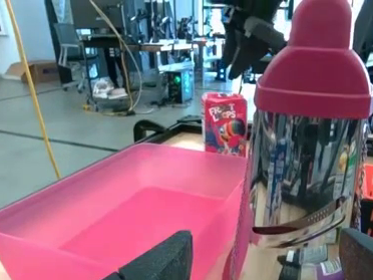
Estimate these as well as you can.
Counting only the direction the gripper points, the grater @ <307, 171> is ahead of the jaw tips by 11.2 cm.
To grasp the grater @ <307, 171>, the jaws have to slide right.
